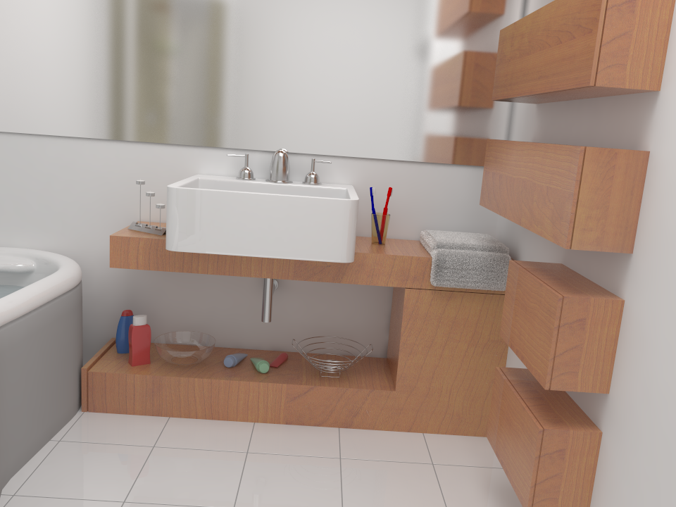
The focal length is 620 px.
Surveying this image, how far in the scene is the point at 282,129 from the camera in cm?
257

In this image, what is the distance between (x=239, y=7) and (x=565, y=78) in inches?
56.0

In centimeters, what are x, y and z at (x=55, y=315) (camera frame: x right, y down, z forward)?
(-98, 21, 216)

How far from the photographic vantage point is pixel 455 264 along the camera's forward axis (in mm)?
2303

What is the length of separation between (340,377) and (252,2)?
1541mm

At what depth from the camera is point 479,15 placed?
8.19 ft

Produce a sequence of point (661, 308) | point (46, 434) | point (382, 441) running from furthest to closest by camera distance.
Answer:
point (382, 441) > point (46, 434) > point (661, 308)

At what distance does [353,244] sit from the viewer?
2145 millimetres

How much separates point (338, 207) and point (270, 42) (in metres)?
0.85

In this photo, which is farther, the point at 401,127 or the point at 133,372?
the point at 401,127

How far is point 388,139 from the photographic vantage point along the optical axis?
2.59 metres

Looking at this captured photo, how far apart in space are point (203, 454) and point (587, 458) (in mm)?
1266

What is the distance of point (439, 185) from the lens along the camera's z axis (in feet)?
8.66

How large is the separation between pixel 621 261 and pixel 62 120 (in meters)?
2.16

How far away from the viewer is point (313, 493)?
2.01 meters

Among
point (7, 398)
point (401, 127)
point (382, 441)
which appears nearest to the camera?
point (7, 398)

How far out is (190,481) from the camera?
6.65 ft

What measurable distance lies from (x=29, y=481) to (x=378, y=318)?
1.46 m

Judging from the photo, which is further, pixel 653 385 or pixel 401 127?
pixel 401 127

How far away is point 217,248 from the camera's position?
2120 millimetres

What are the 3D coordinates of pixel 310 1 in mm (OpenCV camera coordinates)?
(-110, -1003, 2474)

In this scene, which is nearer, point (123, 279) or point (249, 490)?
point (249, 490)

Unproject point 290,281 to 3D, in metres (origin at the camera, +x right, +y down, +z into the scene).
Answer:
(-0.21, 0.12, 2.71)
